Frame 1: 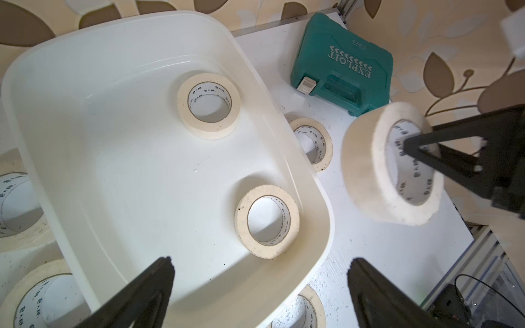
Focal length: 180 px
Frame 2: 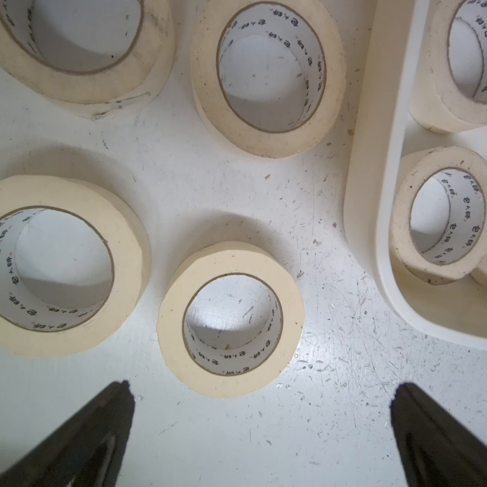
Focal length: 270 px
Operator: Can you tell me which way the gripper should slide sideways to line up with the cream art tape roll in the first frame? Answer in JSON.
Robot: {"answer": "right"}
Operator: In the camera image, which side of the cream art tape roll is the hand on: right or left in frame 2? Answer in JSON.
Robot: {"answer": "right"}
